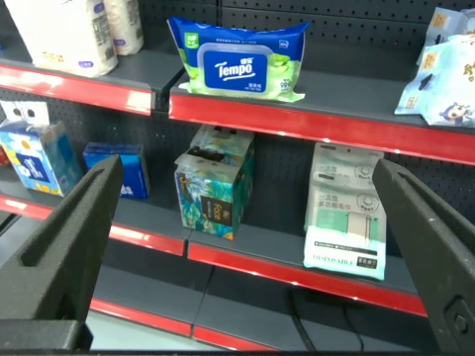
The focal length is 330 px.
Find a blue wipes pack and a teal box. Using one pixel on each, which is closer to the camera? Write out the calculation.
Blue wipes pack: at (240, 62), depth ≈ 47.2 cm
Teal box: at (36, 143), depth ≈ 75.4 cm
Depths: 47.2 < 75.4
Closer to the camera: blue wipes pack
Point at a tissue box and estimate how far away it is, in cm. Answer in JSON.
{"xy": [135, 189], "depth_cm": 84.8}
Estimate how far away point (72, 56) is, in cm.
53.3
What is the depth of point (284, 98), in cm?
49.9
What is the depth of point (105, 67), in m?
0.551
